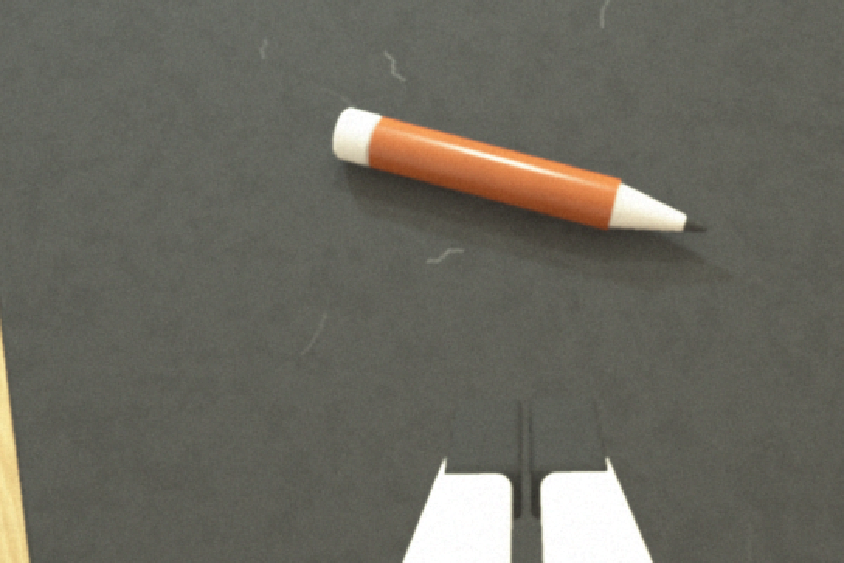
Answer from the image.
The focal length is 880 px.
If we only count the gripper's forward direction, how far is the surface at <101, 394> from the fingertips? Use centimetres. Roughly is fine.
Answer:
Close to 12 centimetres.
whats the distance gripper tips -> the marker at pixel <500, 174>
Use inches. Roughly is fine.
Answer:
Something like 6 inches.
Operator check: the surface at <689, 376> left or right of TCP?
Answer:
Right, judging by the image.
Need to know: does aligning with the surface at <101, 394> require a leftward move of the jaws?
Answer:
yep
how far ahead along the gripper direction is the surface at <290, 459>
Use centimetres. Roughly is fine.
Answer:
About 11 centimetres, forward only.
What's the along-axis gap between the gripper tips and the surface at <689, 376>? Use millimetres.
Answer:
Approx. 126 millimetres.
